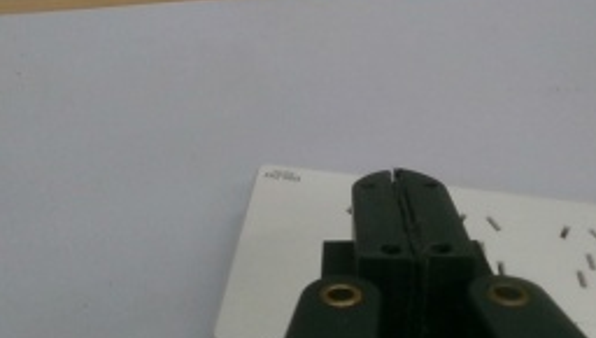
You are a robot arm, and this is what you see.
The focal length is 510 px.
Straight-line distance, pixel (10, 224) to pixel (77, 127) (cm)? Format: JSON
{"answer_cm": 6.6}
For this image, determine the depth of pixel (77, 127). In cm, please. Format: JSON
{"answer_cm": 26.6}
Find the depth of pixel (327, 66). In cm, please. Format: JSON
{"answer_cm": 32.6}
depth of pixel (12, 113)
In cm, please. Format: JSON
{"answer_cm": 27.1}
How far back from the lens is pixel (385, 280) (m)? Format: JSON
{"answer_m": 0.077}
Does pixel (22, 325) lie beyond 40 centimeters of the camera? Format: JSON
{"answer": false}
